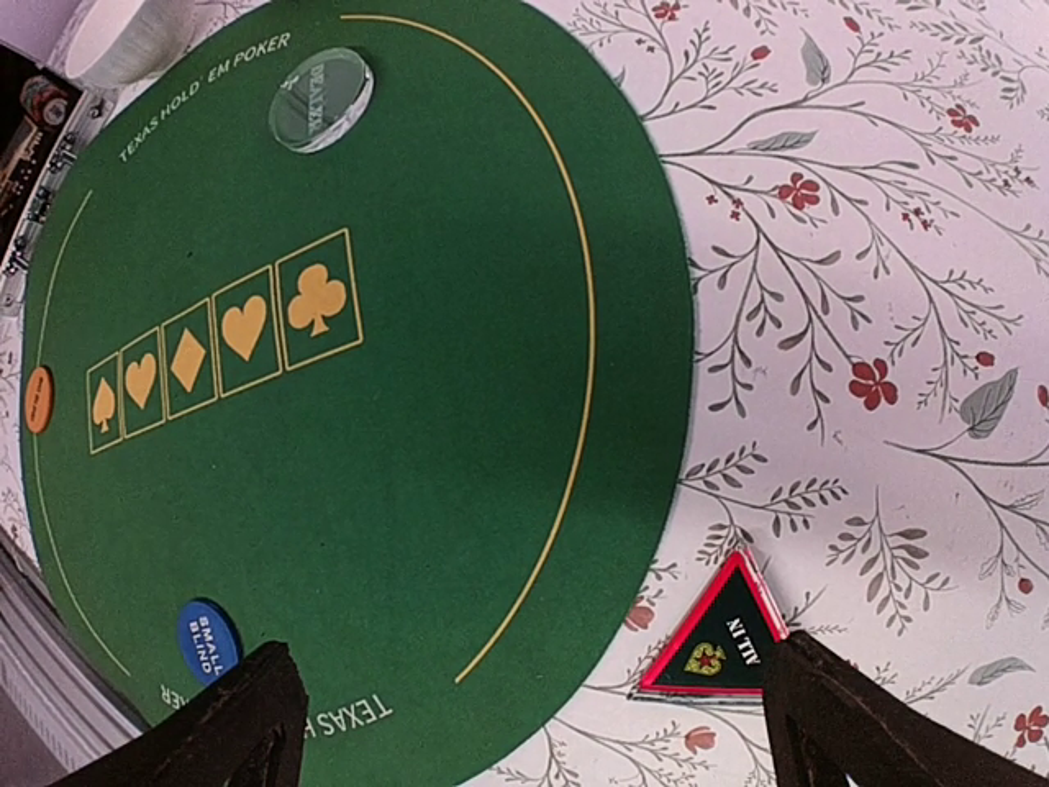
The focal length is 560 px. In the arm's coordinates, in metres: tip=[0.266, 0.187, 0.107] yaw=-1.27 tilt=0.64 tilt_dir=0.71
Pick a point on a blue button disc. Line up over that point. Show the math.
Blue button disc: at (208, 643)
Going straight down, the gripper lands at: (614, 576)
Gap right in the picture ≈ -0.198 m
Gap up in the picture ≈ -0.051 m
Picture right, in the arm's axes = (cos(yaw), sin(yaw)) = (cos(-1.27), sin(-1.27)) = (0.296, -0.955)
Picture up, in the arm's axes = (-sin(yaw), cos(yaw)) = (0.955, 0.296)
Move = gap right × picture right + gap up × picture up = -0.198 × (0.296, -0.955) + (-0.051) × (0.955, 0.296) = (-0.107, 0.174) m
Target = tip + move = (0.266, 0.187) + (-0.107, 0.174) = (0.159, 0.361) m
Distance to move = √((-0.107)² + 0.174²) = 0.204 m
Already lined up (within 0.02 m)? 0.204 ≥ 0.02, so no
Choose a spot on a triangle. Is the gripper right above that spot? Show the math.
Triangle: at (715, 656)
Going straight down, the gripper lands at: (614, 576)
Gap right in the picture ≈ 0.036 m
Gap up in the picture ≈ -0.029 m
Picture right, in the arm's axes = (cos(yaw), sin(yaw)) = (cos(-1.27), sin(-1.27)) = (0.296, -0.955)
Picture up, in the arm's axes = (-sin(yaw), cos(yaw)) = (0.955, 0.296)
Move = gap right × picture right + gap up × picture up = 0.036 × (0.296, -0.955) + (-0.029) × (0.955, 0.296) = (-0.017, -0.043) m
Target = tip + move = (0.266, 0.187) + (-0.017, -0.043) = (0.249, 0.144) m
Distance to move = √((-0.017)² + (-0.043)²) = 0.046 m
Lined up (within 0.02 m)? 0.046 ≥ 0.02, so no
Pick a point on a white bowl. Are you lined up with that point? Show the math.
White bowl: at (125, 41)
Going straight down, the gripper lands at: (614, 576)
Gap right in the picture ≈ -0.279 m
Gap up in the picture ≈ 0.305 m
Picture right, in the arm's axes = (cos(yaw), sin(yaw)) = (cos(-1.27), sin(-1.27)) = (0.296, -0.955)
Picture up, in the arm's axes = (-sin(yaw), cos(yaw)) = (0.955, 0.296)
Move = gap right × picture right + gap up × picture up = -0.279 × (0.296, -0.955) + 0.305 × (0.955, 0.296) = (0.209, 0.357) m
Target = tip + move = (0.266, 0.187) + (0.209, 0.357) = (0.475, 0.544) m
Distance to move = √(0.209² + 0.357²) = 0.414 m
Lined up (within 0.02 m)? 0.414 ≥ 0.02, so no
